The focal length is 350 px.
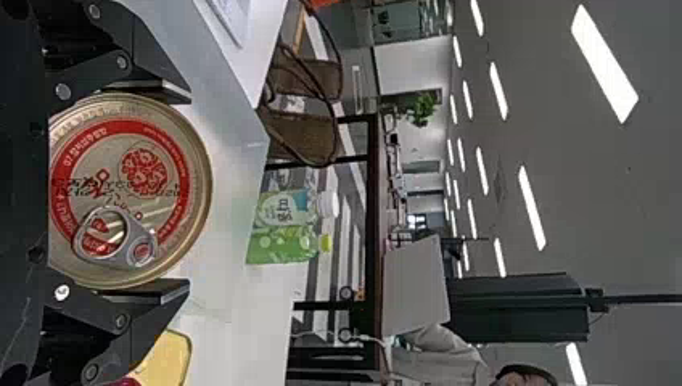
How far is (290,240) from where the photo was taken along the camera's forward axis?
497mm

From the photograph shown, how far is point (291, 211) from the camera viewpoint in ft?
1.598

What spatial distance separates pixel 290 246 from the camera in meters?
0.497

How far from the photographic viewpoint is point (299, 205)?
1.596 feet

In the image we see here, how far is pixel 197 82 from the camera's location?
1.291ft

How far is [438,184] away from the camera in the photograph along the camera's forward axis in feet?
24.234

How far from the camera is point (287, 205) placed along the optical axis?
1.599 feet
